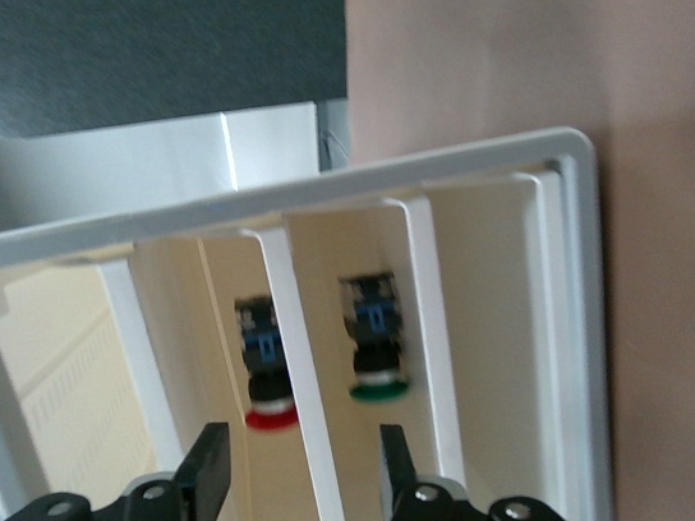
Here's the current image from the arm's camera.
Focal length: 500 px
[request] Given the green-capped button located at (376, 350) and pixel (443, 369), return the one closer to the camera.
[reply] pixel (443, 369)
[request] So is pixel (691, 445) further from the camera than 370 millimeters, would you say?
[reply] no
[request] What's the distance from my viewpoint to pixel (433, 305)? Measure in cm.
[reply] about 23.6 centimeters
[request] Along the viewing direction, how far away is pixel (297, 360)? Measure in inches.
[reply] about 8.7 inches
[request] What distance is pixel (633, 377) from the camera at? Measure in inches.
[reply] about 9.7 inches
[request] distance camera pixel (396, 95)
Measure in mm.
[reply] about 491 millimeters
